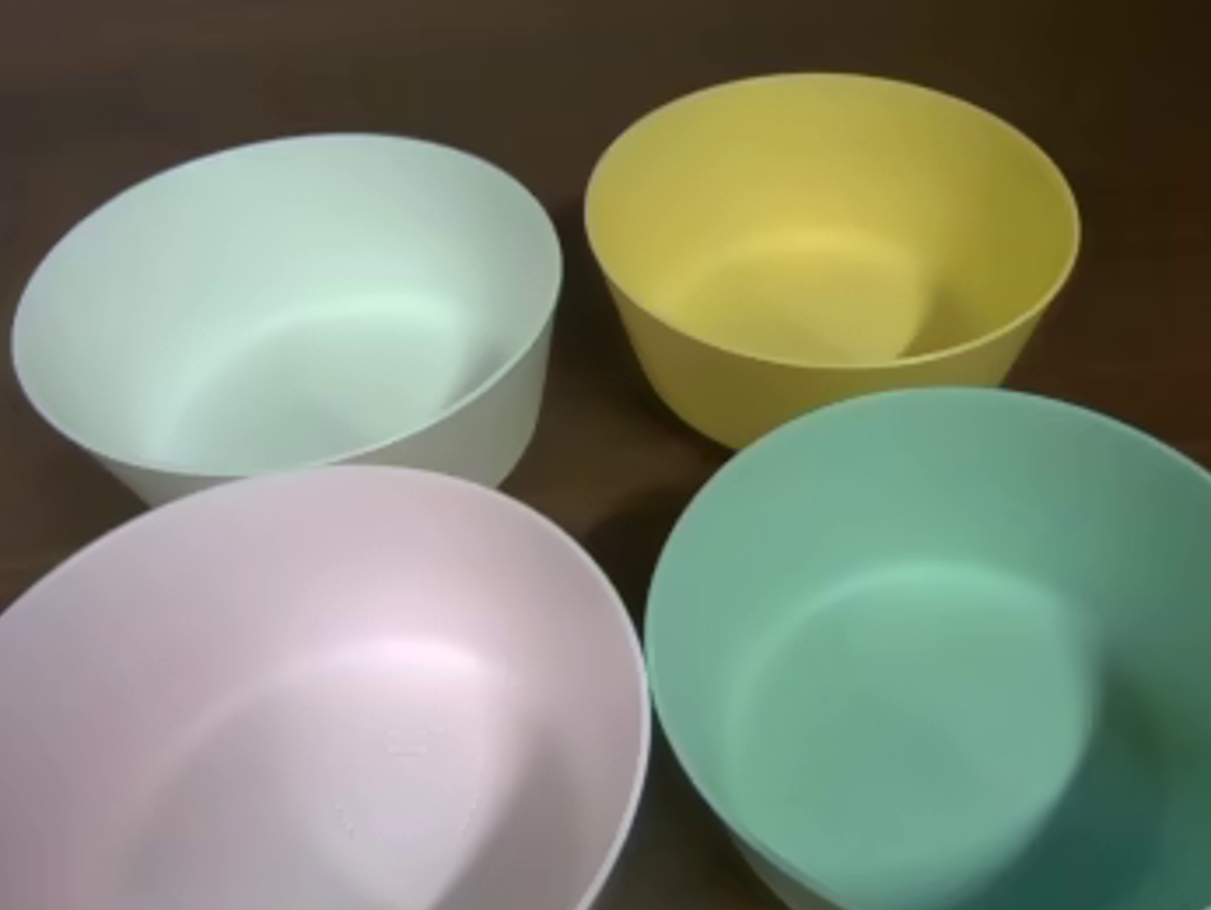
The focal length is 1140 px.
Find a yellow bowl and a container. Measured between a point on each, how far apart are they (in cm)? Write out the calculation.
Yellow bowl: at (831, 218), depth ≈ 33.6 cm
Container: at (285, 316), depth ≈ 30.7 cm
Gap across the image ≈ 15.4 cm
Depth gap = 33.6 − 30.7 = 2.9 cm
Total distance = √(gap across the image² + depth gap²) = √(15.4² + 2.9²) = 15.7 cm
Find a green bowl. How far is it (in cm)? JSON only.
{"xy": [992, 666], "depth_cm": 24.8}
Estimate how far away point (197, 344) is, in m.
0.29
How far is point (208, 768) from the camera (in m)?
0.23
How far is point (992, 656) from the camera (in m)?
0.25
